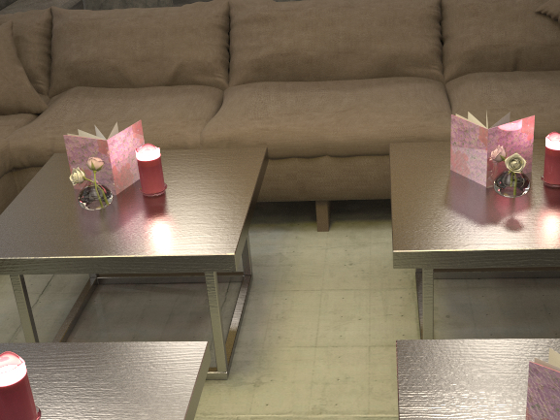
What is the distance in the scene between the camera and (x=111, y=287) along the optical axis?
270cm

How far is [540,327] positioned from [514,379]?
2.94ft

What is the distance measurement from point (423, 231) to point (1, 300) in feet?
4.58

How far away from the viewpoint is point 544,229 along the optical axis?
1.97 m

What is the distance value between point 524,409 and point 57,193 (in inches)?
56.6

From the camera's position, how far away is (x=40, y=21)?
3.29 metres

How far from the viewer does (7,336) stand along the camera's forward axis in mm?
2497

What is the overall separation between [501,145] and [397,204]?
309mm

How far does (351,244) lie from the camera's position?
111 inches

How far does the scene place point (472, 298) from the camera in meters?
2.49

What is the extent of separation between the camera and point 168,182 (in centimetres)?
237

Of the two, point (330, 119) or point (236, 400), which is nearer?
point (236, 400)

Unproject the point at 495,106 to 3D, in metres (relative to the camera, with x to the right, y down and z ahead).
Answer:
(0.70, -0.34, 2.75)

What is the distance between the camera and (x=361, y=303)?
2.51m

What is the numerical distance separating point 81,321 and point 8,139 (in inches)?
28.9

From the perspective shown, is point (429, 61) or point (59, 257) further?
point (429, 61)

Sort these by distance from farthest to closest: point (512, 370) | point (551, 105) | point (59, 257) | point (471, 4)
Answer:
point (471, 4) > point (551, 105) > point (59, 257) > point (512, 370)

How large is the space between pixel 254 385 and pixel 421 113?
1.08 m

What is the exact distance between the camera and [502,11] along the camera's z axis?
302 cm

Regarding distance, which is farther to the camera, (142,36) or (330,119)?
(142,36)

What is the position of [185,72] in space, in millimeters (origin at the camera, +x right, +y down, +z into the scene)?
(-347, -509, 3179)

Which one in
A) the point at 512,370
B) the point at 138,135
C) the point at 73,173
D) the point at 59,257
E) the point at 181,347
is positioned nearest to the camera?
the point at 512,370

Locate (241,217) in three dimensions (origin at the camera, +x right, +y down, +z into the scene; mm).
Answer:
(-96, 19, 2141)
